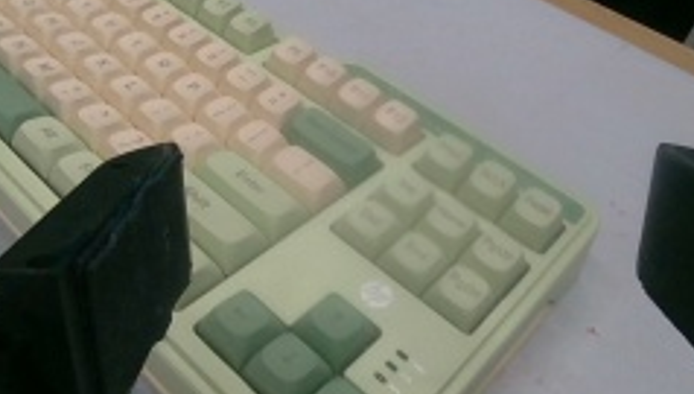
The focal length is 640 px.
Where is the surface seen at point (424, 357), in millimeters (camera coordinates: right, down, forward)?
(23, 46, 186)

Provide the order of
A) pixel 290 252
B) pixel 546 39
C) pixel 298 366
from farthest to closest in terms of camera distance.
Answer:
pixel 546 39 → pixel 290 252 → pixel 298 366

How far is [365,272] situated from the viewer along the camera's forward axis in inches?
8.03

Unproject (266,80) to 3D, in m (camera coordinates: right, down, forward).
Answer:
(-0.032, -0.047, 0.255)

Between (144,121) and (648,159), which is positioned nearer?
(144,121)

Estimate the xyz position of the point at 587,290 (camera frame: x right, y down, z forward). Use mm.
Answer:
(96, 37, 253)

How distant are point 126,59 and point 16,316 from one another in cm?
21.5

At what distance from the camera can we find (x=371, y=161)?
0.233 meters

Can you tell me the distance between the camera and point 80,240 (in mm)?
70

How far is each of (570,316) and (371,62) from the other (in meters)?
0.177

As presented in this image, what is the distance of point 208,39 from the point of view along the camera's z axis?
27.2cm

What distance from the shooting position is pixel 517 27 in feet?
1.366

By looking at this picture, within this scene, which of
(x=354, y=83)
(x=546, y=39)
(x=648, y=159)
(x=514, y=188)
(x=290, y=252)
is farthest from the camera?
(x=546, y=39)

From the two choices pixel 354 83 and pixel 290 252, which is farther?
pixel 354 83

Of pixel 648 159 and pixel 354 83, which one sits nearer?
pixel 354 83

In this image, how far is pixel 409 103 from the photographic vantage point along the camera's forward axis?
273mm

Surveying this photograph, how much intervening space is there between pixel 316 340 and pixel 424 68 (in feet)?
0.705

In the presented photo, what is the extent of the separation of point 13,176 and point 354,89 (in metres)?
0.127

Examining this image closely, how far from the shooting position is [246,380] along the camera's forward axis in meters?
0.174

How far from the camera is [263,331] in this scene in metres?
0.178

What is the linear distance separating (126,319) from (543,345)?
183 millimetres

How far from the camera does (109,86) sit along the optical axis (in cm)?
24.3

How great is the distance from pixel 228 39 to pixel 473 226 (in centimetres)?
14.2
